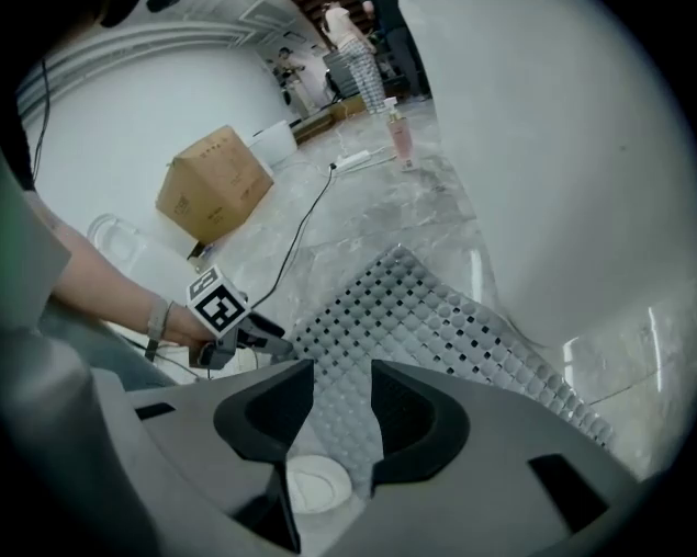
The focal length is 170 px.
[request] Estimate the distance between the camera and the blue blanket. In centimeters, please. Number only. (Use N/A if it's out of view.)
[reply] N/A
[request] Estimate the camera's range to pixel (346, 410). In centimeters, please. Number only.
[reply] 23.9
[request] What is the direct line distance between pixel (273, 166) and pixel (287, 206) in centimeters? Number only.
[reply] 176.9
